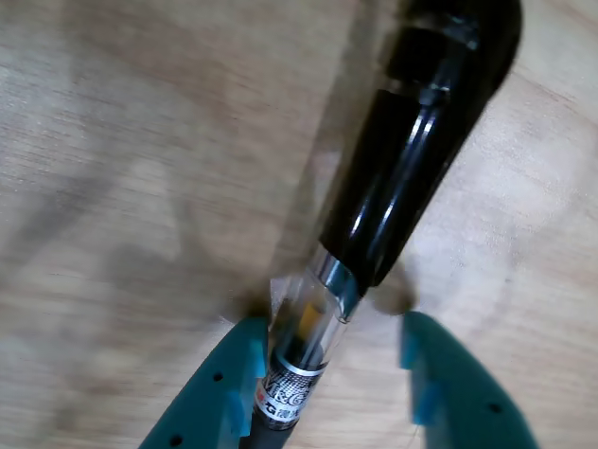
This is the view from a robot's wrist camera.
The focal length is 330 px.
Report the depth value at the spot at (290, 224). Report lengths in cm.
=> I'd say 11 cm.
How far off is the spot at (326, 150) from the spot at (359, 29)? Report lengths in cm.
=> About 3 cm apart.
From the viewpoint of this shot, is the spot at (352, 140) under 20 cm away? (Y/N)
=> Y
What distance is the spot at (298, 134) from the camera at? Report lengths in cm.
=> It's 10 cm away.
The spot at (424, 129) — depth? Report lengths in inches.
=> Close to 3 in.
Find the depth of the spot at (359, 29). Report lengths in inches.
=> The depth is 4 in.
